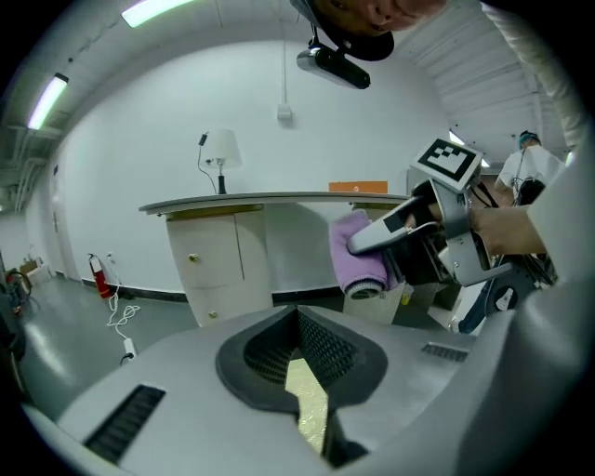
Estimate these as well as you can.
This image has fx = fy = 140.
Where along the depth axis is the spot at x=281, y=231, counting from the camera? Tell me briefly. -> The depth at the spot at x=281, y=231 is 90.3cm.
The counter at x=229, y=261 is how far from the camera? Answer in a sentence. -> The z-distance from the camera to the counter at x=229, y=261 is 41.2cm.
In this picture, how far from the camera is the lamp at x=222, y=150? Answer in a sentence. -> From the look of it, the lamp at x=222, y=150 is 55.4cm from the camera.
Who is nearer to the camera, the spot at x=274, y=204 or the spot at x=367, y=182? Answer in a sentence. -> Comparing the spot at x=274, y=204 and the spot at x=367, y=182, the smaller distance from the camera belongs to the spot at x=367, y=182.
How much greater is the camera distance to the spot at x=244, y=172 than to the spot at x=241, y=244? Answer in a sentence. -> The front-to-back separation from the spot at x=241, y=244 back to the spot at x=244, y=172 is 37.7cm.
